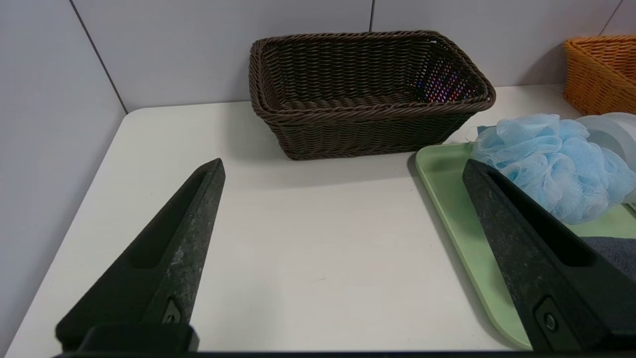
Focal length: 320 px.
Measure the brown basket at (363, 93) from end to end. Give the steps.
Physical size ~ 29.5 cm
Edge pixels: (251, 99), (491, 85)
Apparent size = sqrt((491 - 251)**2 + (99 - 85)**2) = 240 px
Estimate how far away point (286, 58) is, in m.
0.49
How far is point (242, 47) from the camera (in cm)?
48.7
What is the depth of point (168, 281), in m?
0.07
